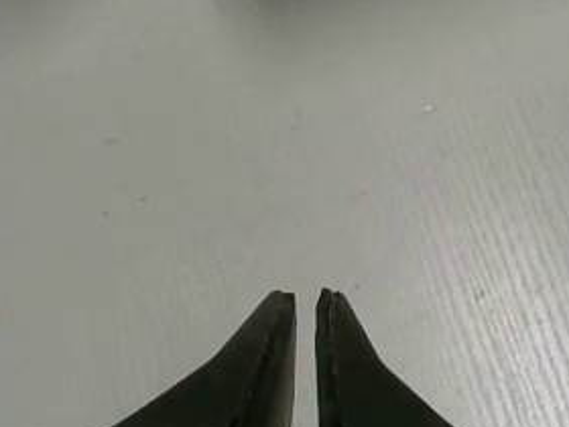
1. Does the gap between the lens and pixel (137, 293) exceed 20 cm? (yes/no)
yes
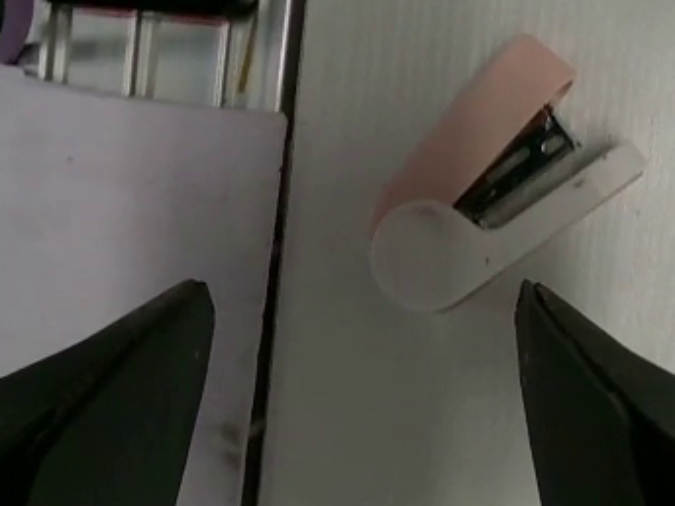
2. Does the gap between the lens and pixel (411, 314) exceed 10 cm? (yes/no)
yes
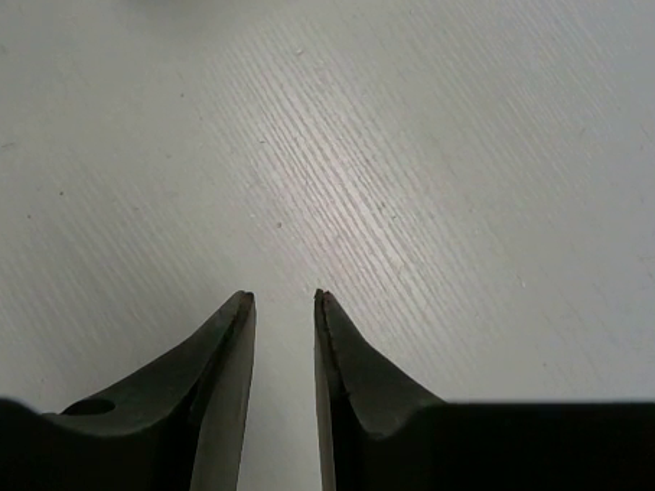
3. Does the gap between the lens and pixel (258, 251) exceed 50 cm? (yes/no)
no
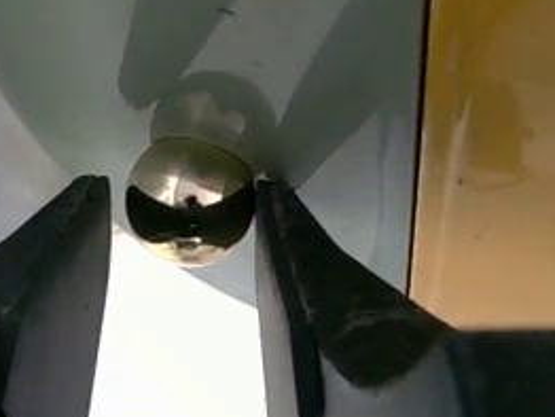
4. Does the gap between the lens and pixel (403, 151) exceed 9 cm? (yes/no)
yes
